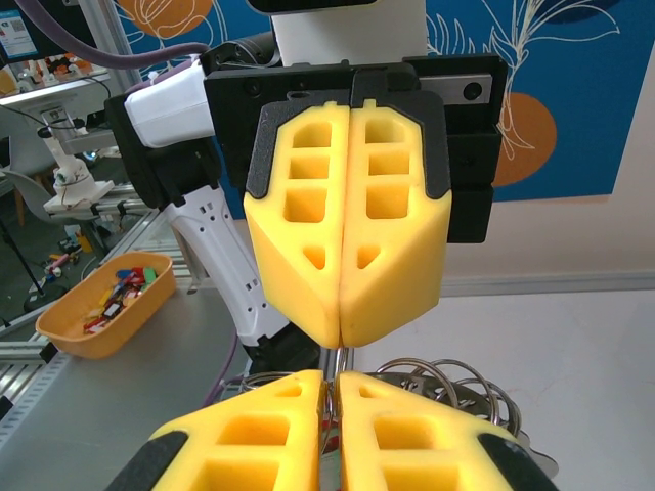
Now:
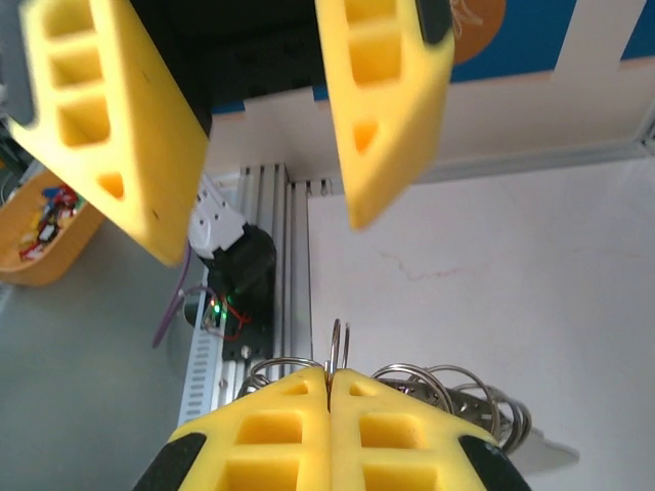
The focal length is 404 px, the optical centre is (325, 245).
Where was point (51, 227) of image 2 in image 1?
[116, 305]
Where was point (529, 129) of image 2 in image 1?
[589, 249]
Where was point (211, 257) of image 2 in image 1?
[256, 344]
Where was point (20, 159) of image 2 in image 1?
[106, 245]
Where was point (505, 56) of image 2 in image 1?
[558, 179]
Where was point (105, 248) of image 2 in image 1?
[160, 329]
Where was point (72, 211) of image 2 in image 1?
[137, 292]
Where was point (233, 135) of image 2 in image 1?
hidden
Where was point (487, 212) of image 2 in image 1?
[545, 330]
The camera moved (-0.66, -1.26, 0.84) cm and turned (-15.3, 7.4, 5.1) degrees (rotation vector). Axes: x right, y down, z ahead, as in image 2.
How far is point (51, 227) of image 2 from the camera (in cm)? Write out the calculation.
Same point in image 1: (116, 305)
Lens distortion: small
Corrected for the turn = (116, 305) rotated by (15.3, -7.4, -5.1) degrees = (49, 219)
Disparity in y = 219 − 227 = -8 px, too small to triangulate
Estimated depth ≈ 72.9 cm
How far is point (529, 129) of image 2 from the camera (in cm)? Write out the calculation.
Same point in image 1: (589, 249)
Lens distortion: small
Corrected for the turn = (589, 249) rotated by (15.3, -7.4, -5.1) degrees = (523, 122)
Disparity in y = 122 − 129 = -7 px, too small to triangulate
Estimated depth ≈ 77.8 cm
